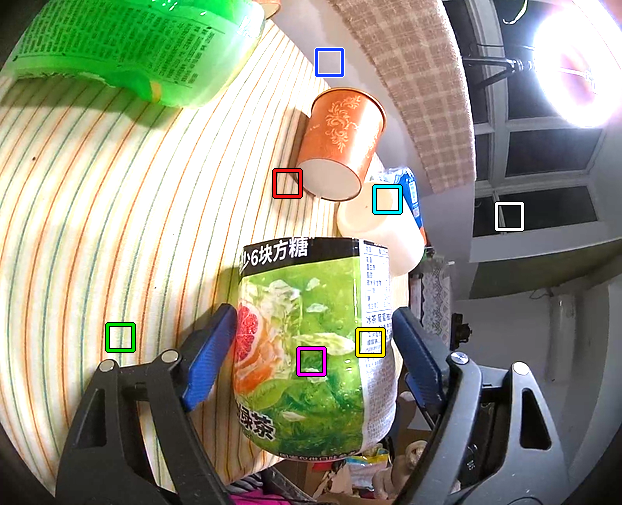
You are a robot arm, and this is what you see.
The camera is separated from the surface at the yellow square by 8.6 cm.
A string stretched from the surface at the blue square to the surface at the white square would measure 205.5 cm.
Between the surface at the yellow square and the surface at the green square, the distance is 10.4 cm.
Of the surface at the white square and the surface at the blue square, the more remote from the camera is the surface at the white square.
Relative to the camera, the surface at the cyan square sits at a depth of 20.3 cm.
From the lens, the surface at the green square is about 7.1 cm away.
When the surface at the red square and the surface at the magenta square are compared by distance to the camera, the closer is the surface at the magenta square.
